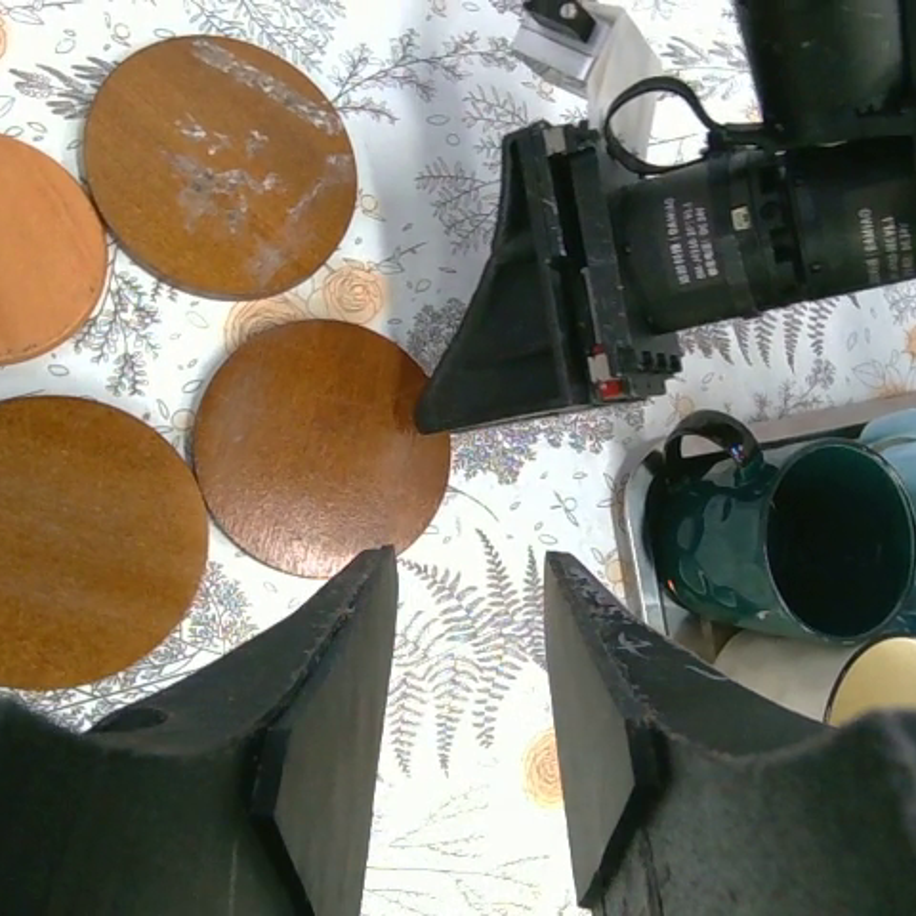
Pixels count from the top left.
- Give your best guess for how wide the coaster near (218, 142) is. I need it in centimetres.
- 10.9 cm, roughly.
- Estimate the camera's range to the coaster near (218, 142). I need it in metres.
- Close to 0.336 m.
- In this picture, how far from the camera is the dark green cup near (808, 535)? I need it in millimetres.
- Roughly 416 mm.
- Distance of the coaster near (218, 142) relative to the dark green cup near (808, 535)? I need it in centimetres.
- Roughly 33.2 cm.
